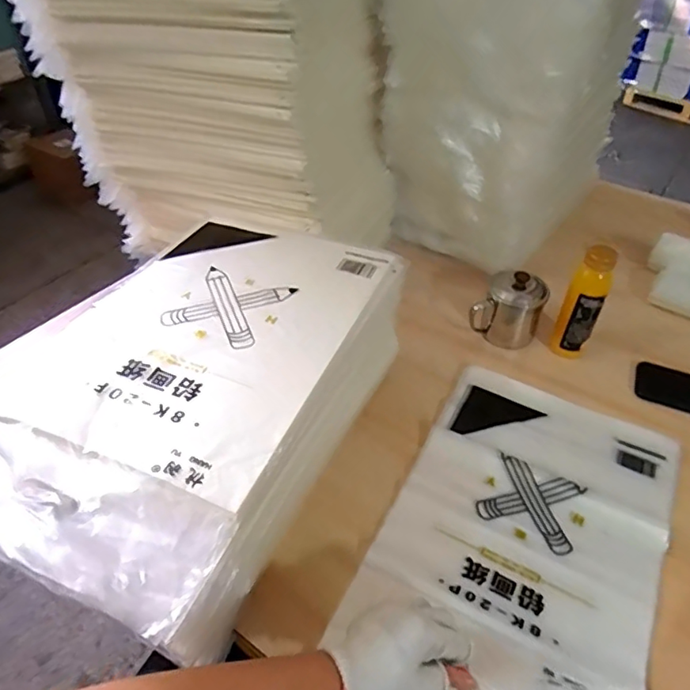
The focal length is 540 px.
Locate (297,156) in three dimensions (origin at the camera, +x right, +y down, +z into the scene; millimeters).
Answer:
(-64, -254, 720)

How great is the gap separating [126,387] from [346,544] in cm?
29.7

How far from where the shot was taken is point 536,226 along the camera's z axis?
932mm

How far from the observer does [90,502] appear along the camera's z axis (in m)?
0.414

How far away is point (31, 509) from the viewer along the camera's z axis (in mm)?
404

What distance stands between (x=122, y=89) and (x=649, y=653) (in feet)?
3.007

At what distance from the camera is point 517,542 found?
60.0 cm

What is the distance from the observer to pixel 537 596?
555 millimetres

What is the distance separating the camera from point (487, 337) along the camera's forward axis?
0.838 meters

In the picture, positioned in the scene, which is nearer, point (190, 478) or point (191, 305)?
point (190, 478)

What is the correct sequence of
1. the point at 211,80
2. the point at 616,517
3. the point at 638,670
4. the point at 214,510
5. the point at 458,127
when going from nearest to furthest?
the point at 214,510 < the point at 638,670 < the point at 616,517 < the point at 211,80 < the point at 458,127

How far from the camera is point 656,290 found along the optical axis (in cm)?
89.5

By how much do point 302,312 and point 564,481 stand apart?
372 millimetres

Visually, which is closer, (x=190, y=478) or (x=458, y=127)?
(x=190, y=478)

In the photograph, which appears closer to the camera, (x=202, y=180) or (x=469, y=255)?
(x=202, y=180)

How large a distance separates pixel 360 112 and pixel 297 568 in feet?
1.979

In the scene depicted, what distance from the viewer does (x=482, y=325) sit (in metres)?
0.836

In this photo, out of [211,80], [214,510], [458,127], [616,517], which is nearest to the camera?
[214,510]

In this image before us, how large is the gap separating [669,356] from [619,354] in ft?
0.233

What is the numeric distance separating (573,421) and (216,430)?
49.5 cm

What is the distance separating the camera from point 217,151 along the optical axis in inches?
30.21

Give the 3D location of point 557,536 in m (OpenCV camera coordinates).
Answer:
(0.239, 0.215, 0.603)

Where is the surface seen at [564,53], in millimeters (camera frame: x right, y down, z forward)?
(275, -366, 671)
